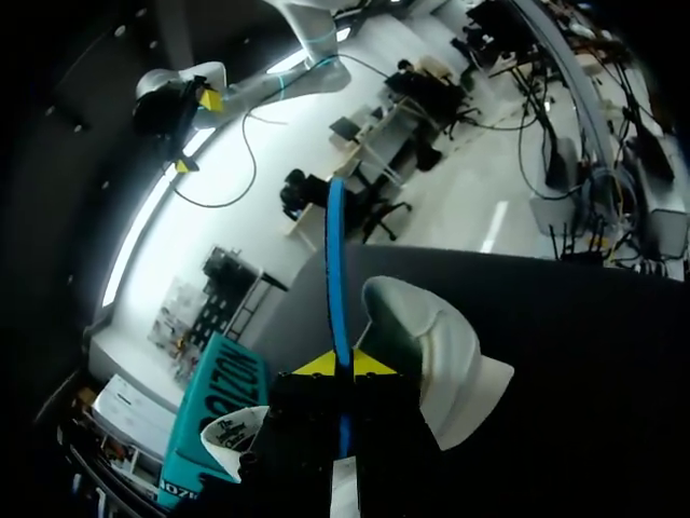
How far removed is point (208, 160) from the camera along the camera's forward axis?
2534 mm

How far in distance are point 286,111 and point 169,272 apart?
9.421ft

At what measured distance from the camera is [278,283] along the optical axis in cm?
291.6

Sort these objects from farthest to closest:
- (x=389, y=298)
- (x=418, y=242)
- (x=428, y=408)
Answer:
(x=418, y=242), (x=389, y=298), (x=428, y=408)

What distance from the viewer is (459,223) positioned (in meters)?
1.467

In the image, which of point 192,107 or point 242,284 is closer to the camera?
point 192,107

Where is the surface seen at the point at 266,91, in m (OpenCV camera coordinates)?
(-0.211, -0.464, 0.450)

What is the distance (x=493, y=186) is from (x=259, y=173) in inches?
108.67

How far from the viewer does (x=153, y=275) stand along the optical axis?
7.815 ft

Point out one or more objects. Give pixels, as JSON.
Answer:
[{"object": "blue-edged insole", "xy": [335, 260]}]

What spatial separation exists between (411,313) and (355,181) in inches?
110.66

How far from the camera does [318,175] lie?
3041 millimetres

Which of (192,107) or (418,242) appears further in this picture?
(418,242)

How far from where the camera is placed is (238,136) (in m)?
2.627

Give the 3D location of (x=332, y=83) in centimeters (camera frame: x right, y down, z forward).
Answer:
(-4.3, -57.7, 55.5)

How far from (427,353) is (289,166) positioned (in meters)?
3.239

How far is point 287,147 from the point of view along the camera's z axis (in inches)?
112.41

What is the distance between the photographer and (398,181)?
9.059ft
